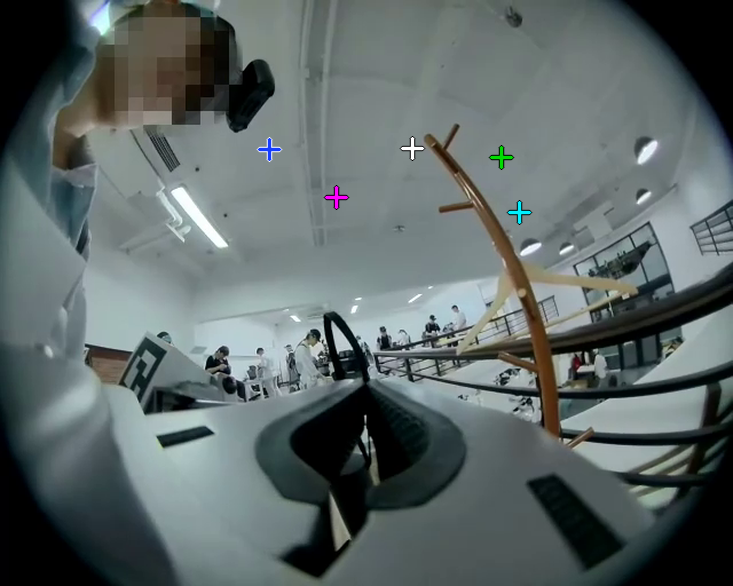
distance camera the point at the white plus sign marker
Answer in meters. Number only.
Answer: 2.01
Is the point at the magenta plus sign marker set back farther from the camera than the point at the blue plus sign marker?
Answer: Yes.
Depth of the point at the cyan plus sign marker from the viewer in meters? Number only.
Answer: 3.25
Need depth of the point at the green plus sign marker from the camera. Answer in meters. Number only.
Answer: 2.08
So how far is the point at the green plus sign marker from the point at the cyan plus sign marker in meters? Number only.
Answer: 1.89
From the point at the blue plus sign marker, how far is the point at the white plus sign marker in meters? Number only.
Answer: 1.92
